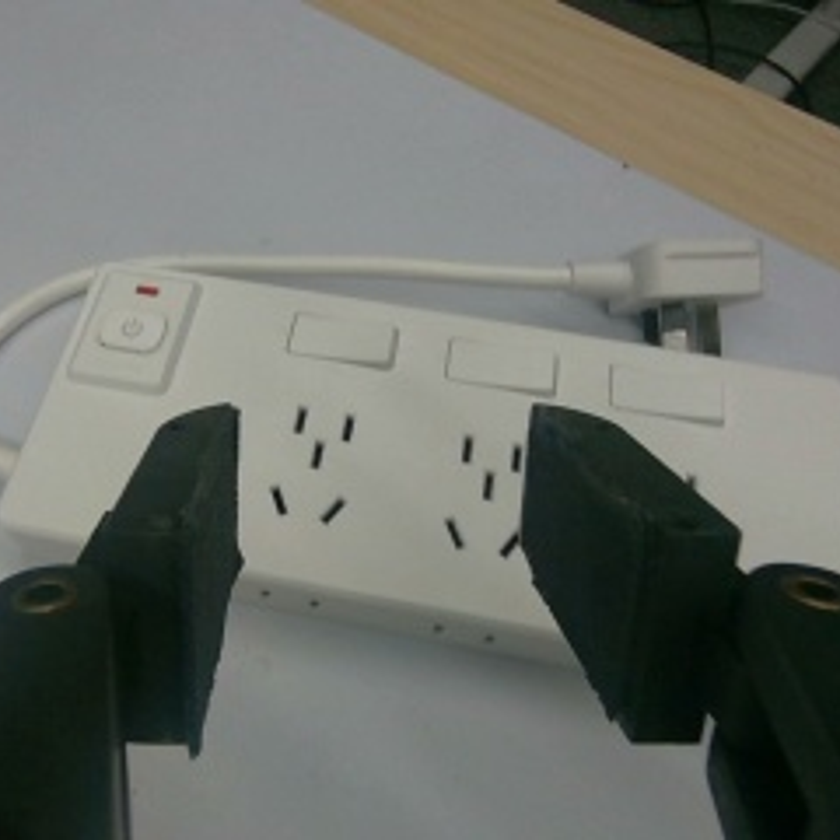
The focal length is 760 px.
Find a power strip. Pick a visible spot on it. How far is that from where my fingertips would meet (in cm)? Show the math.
Where the fingertips would meet: pixel (373, 477), depth ≈ 11.2 cm
Power strip: pixel (383, 393), depth ≈ 20.4 cm
Forward = object depth - fingertip depth = 20.4 - 11.2 = 9.2 cm
Right of the fingertips ≈ 1.0 cm
Down from the fingertips ≈ -1.6 cm
Total distance = sqrt(forward^2 + right^2 + down^2) = sqrt(9.2^2 + 1.0^2 + (-1.6)^2) = 9.4 cm
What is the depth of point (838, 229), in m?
0.288
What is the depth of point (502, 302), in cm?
24.7
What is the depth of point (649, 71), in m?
0.329
